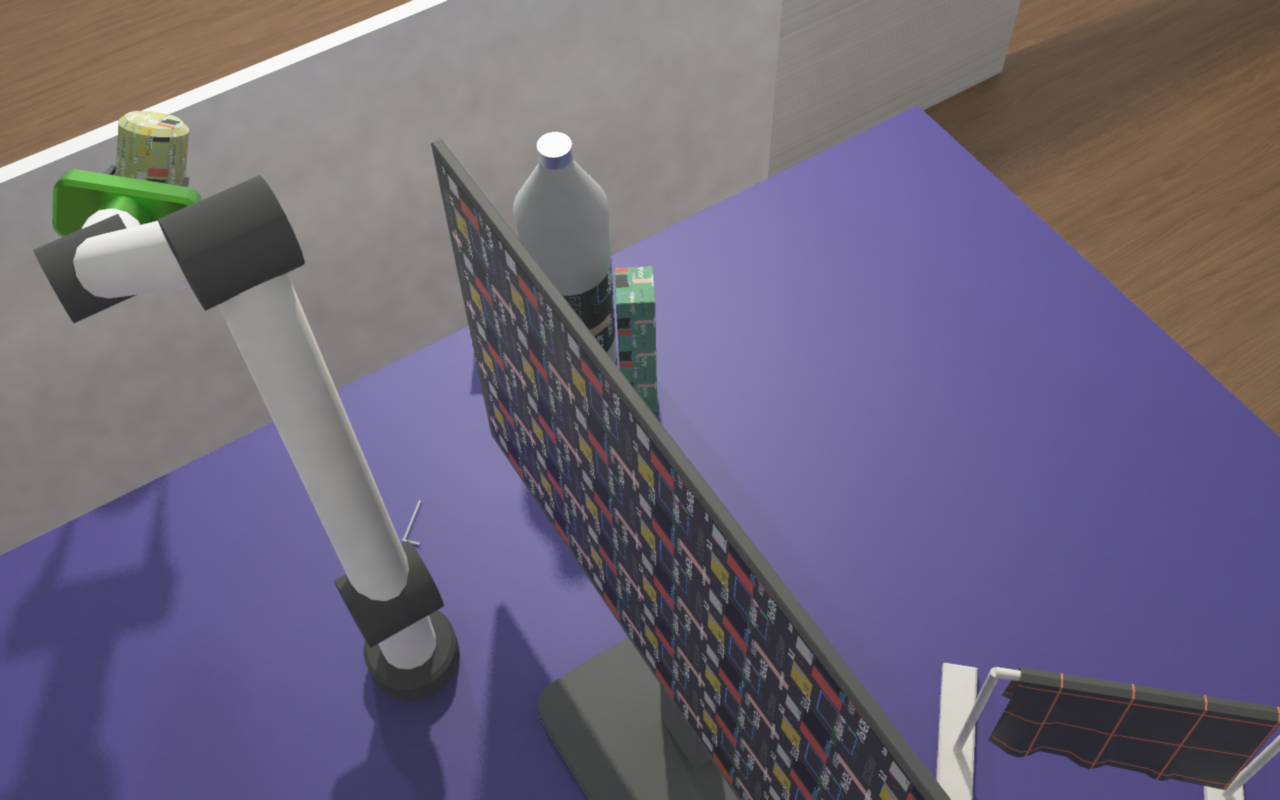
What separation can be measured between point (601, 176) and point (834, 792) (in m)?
1.223

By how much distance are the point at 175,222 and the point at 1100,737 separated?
31.07 inches

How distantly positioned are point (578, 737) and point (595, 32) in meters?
0.900

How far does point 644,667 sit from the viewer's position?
1.208 metres

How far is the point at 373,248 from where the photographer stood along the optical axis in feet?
5.627

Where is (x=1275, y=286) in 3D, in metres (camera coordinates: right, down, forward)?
(1.221, -0.218, 2.551)

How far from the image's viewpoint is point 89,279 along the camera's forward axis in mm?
1000

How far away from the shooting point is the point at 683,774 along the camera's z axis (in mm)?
1151

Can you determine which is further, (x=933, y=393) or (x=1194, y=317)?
(x=1194, y=317)

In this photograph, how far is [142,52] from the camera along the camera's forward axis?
9.844 feet

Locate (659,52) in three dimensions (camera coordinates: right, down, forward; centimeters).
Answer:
(2.6, -45.8, 174.9)

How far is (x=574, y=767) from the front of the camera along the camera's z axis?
115.6cm

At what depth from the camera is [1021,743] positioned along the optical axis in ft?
3.557

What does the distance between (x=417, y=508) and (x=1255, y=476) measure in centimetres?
83.3

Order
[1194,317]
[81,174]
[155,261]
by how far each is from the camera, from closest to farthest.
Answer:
[155,261] < [81,174] < [1194,317]

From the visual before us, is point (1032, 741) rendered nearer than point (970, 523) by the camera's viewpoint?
Yes

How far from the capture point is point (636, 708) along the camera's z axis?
1186mm
